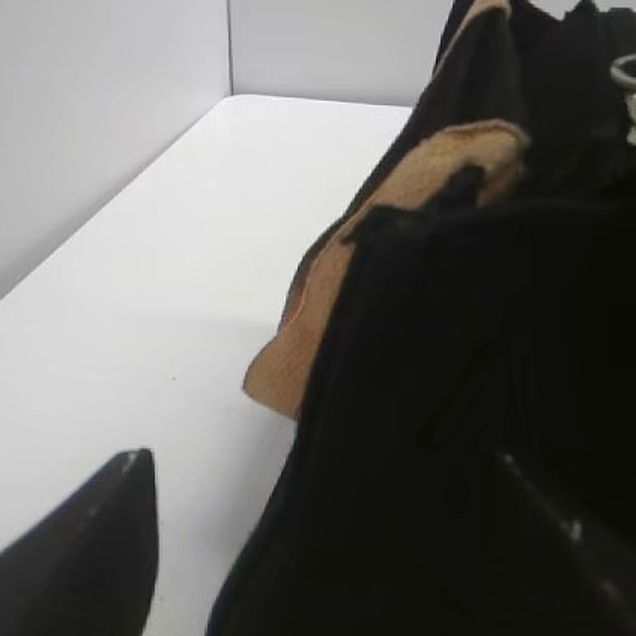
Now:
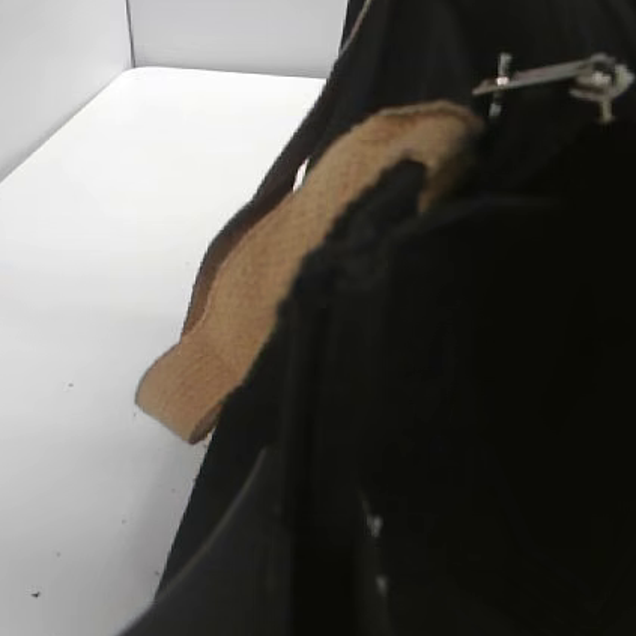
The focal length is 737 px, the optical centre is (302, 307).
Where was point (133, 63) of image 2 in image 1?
[231, 90]
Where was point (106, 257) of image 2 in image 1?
[205, 268]
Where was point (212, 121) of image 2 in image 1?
[304, 145]
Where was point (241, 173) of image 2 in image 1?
[330, 195]
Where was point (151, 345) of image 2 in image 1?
[245, 347]
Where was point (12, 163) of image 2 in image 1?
[124, 180]
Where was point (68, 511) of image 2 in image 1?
[172, 488]
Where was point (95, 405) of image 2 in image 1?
[196, 398]
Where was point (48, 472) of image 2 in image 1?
[155, 454]
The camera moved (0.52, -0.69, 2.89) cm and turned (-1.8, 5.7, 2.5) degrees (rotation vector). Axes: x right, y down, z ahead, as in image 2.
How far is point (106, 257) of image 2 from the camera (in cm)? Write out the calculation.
Match in image 1: (205, 268)
Lens distortion: small
Without the rotation = (205, 268) rotated by (1.8, -5.7, -2.5) degrees = (127, 250)
Disparity in x = 127 - 106 = 21 px
Pixels from centre = 127 - 302 = -175 px
Depth = (focal length · move right - pixels from centre · move ahead) / disparity = (737 · 0.52 - (-175) · 2.89) / 21 = (383.24 - (-505.75)) / 21 = 888.99 / 21 = 42.3 cm
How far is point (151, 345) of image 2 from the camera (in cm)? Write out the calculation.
Match in image 1: (245, 347)
Lens distortion: small
Without the rotation = (245, 347) rotated by (1.8, -5.7, -2.5) degrees = (172, 328)
Disparity in x = 172 - 151 = 21 px
Pixels from centre = 172 - 302 = -130 px
Depth = (focal length · move right - pixels from centre · move ahead) / disparity = (737 · 0.52 - (-130) · 2.89) / 21 = (383.24 - (-375.7)) / 21 = 758.94 / 21 = 36.1 cm
